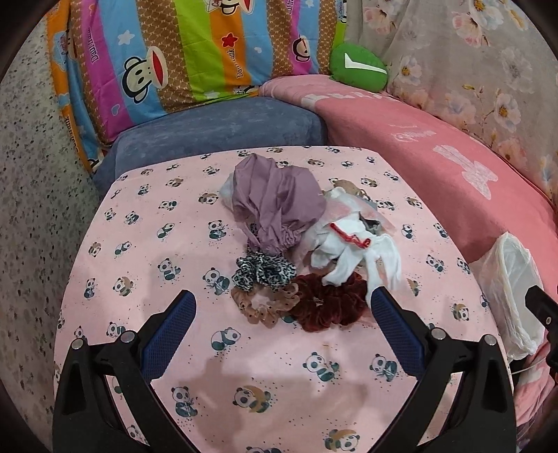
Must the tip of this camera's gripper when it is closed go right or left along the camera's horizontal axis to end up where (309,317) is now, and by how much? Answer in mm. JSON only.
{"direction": "right", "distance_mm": 26}

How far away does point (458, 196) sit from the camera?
0.377 m

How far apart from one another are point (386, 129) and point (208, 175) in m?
0.490

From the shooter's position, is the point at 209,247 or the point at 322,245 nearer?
the point at 322,245

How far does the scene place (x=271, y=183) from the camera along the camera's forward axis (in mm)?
254

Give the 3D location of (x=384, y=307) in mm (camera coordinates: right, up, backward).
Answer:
(50, -39, -93)

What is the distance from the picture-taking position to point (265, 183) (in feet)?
0.850

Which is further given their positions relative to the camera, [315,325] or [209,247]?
[209,247]

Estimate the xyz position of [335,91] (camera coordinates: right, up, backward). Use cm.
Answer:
(22.5, 59.7, -78.0)

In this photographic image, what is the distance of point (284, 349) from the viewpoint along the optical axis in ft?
0.636

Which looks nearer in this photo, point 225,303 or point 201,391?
point 201,391

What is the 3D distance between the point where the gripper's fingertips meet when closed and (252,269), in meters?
0.089

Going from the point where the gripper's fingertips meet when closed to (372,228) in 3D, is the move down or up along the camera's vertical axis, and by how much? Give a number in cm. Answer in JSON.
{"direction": "up", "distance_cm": 3.5}

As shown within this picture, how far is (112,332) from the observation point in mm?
178

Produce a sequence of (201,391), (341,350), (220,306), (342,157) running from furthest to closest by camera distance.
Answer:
(342,157)
(220,306)
(341,350)
(201,391)

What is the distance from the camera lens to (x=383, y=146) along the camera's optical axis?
0.518 meters

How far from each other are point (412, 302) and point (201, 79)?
0.955 m

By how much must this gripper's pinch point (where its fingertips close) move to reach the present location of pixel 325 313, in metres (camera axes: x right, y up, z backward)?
(0.041, -0.050, -0.068)

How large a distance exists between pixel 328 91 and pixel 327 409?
3.246 ft

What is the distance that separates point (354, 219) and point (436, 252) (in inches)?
7.01

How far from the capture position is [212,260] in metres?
0.262

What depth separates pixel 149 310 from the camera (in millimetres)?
207

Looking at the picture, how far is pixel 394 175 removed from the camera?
430mm

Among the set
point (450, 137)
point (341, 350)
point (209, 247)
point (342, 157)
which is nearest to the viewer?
point (341, 350)

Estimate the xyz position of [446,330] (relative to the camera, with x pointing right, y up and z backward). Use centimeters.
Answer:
(21.0, -13.3, -19.5)

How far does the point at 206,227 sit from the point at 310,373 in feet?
0.769

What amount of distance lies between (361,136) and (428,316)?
532mm
